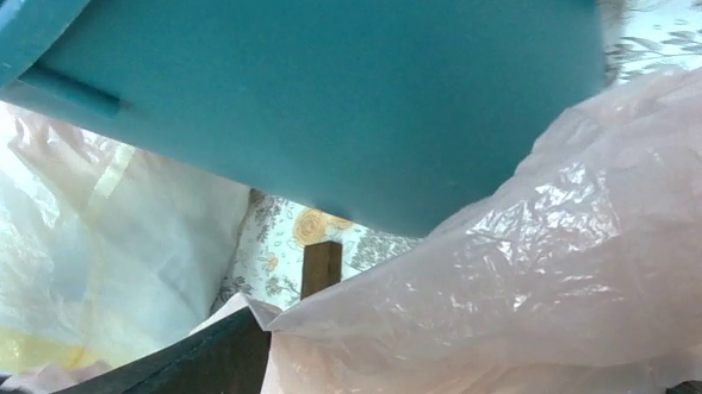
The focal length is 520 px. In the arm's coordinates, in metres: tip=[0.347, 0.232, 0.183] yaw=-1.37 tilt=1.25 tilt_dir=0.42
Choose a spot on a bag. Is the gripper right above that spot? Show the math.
Bag: pixel (73, 239)
Spot straight below the gripper: (593, 364)
Offset right in the picture ≈ -0.274 m
Offset up in the picture ≈ 0.080 m
Picture right, in the arm's axes = (cos(yaw), sin(yaw)) = (cos(-1.37), sin(-1.37)) = (0.199, -0.980)
Picture up, in the arm's axes = (-sin(yaw), cos(yaw)) = (0.980, 0.199)
Move = offset right × picture right + offset up × picture up = -0.274 × (0.199, -0.980) + 0.080 × (0.980, 0.199) = (0.024, 0.284) m
Target = tip + move = (0.347, 0.232) + (0.024, 0.284) = (0.371, 0.516) m
Length of the move = √(0.024² + 0.284²) = 0.285 m
Lined up (within 0.02 m)? 0.285 ≥ 0.02, so no
